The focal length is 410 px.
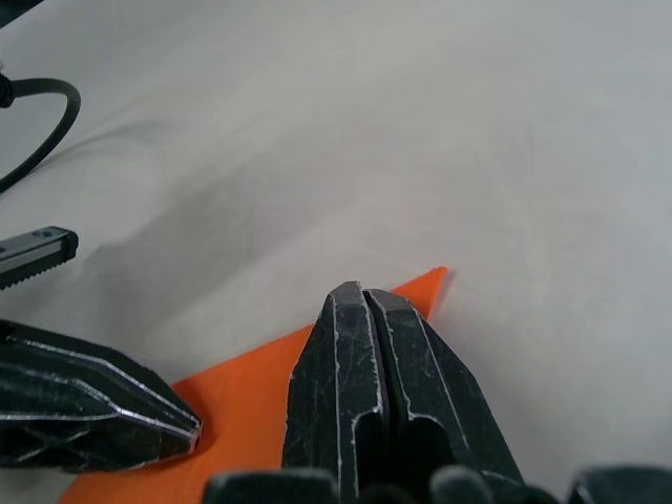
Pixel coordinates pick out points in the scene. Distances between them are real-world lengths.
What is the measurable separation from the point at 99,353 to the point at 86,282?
0.064 m

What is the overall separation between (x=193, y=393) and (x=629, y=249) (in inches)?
4.49

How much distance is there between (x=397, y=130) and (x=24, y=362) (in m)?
0.126

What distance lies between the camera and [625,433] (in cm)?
7.6

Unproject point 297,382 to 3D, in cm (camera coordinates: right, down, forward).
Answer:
(-0.7, 2.2, 6.8)

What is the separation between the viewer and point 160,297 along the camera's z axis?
0.138 meters

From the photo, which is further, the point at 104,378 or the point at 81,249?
the point at 81,249

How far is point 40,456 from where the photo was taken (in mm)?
92

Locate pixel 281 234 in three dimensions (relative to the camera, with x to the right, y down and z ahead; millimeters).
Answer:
(-18, -5, 135)

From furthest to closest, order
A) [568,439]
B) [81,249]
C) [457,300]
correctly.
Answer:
[81,249] → [457,300] → [568,439]

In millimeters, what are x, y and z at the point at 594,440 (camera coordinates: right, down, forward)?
(48, 36, 77)

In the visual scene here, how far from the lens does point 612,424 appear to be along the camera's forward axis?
7.7cm

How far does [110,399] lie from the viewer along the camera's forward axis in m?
0.095

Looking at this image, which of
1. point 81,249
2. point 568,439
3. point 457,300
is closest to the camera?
point 568,439

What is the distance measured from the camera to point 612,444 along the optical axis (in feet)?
0.248

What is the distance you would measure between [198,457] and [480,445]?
0.072 m

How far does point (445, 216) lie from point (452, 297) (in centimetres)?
2.6

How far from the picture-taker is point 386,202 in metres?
0.128

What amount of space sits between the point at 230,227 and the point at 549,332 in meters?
0.104

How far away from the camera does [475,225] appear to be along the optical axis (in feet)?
0.371

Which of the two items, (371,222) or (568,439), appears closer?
(568,439)

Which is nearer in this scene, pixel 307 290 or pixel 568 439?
pixel 568 439

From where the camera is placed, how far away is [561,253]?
0.329 ft
